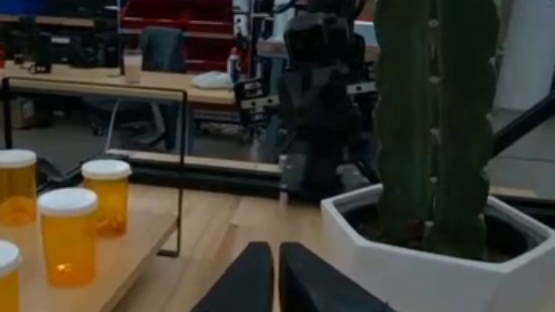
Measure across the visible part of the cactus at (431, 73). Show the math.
True size ≈ 6.6 cm
Edges: (376, 73), (495, 73)
Apparent size = 495 - 376 = 119 px
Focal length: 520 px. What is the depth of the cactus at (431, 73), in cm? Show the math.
Depth = focal length · true size / apparent size = 520 · 6.6 / 119 = 28.8 cm
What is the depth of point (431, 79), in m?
0.284
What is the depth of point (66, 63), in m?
2.771
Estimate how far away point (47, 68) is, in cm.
261.7
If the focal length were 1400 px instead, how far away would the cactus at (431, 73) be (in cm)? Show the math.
Depth = focal length · true size / apparent size = 1400 · 6.6 / 119 = 77.6 cm
